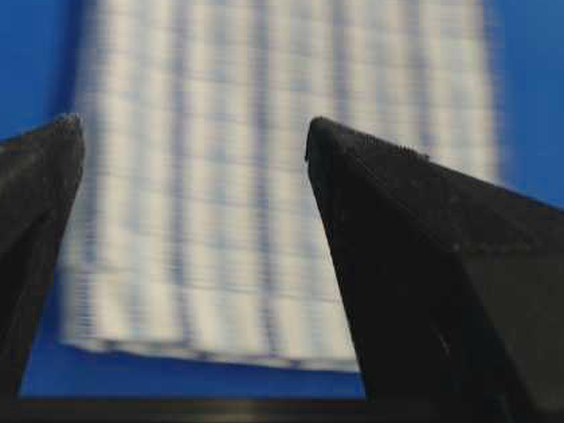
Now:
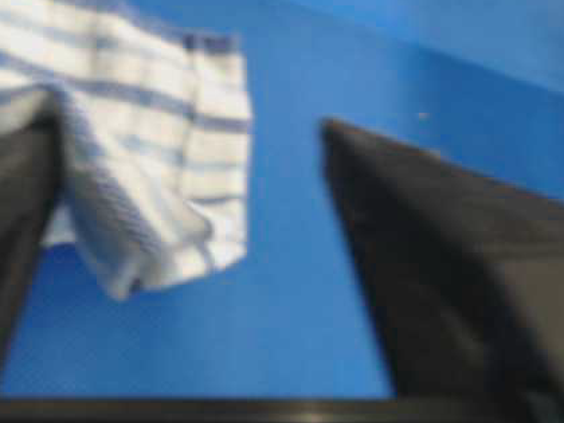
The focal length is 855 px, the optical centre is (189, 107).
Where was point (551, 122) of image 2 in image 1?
out of view
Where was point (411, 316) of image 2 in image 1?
on the gripper
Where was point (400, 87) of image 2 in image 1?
out of view
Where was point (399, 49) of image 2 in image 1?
out of view
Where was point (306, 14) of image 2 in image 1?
out of view
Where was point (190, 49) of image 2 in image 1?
out of view
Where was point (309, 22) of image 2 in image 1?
out of view
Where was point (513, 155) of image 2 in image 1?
out of view
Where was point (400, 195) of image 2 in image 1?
on the gripper
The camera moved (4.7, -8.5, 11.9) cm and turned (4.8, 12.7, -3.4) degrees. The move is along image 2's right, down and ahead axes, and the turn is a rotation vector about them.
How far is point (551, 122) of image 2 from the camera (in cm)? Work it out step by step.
Same point in image 1: out of view, so can't triangulate
Depth ~ 31.4 cm
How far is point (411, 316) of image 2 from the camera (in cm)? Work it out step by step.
Same point in image 1: it moves with the camera, so can't triangulate
Depth ~ 12.8 cm
